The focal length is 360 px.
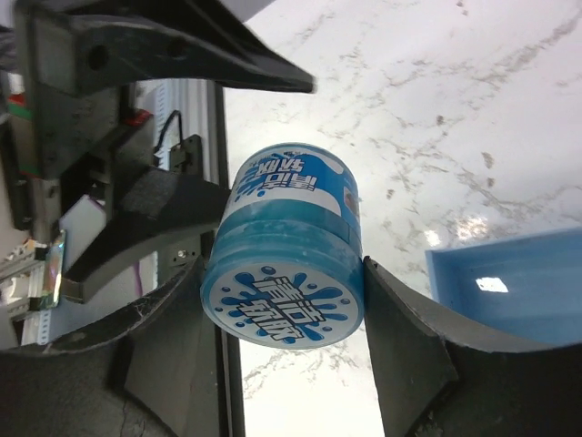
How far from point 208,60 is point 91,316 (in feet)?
2.031

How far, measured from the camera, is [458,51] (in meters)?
0.350

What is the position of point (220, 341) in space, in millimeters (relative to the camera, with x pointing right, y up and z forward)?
(-88, -156, 453)

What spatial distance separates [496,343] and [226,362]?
16.67 inches

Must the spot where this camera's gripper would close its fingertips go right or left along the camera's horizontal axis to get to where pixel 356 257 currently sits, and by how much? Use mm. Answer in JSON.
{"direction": "right", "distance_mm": 27}

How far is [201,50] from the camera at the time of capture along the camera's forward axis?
13.3 centimetres

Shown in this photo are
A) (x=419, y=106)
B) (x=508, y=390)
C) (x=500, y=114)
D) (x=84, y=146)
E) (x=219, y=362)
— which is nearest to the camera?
(x=508, y=390)

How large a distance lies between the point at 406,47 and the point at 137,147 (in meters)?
0.319

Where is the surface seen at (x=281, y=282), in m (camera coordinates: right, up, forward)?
(-0.003, -0.022, 0.122)

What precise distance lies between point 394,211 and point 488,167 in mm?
92

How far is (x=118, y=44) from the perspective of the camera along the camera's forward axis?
0.351ft

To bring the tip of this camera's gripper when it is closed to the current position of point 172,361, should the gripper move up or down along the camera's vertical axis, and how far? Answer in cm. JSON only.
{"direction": "down", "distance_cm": 1.8}

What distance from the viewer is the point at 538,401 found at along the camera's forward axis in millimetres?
47

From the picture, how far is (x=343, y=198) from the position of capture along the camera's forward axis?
0.145 meters

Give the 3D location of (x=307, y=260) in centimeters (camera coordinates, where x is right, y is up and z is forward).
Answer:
(0.6, -1.3, 11.6)

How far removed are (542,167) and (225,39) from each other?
27.4 centimetres

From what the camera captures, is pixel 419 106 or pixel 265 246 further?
pixel 419 106

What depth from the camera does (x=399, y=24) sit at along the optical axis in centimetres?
39.5

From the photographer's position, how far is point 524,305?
0.275m

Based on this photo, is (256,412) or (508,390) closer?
(508,390)

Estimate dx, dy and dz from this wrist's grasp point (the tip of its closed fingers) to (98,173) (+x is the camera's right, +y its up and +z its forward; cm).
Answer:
(-9.4, 4.4, 2.9)

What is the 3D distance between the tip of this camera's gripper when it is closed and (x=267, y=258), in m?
0.034

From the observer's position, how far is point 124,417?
70 millimetres

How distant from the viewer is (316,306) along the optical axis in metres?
0.130

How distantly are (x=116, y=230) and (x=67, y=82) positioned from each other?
0.326ft

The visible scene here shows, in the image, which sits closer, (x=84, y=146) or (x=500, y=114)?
(x=84, y=146)

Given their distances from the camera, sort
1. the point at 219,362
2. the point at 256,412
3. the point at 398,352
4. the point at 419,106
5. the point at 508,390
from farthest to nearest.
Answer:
the point at 219,362 > the point at 256,412 > the point at 419,106 > the point at 398,352 > the point at 508,390
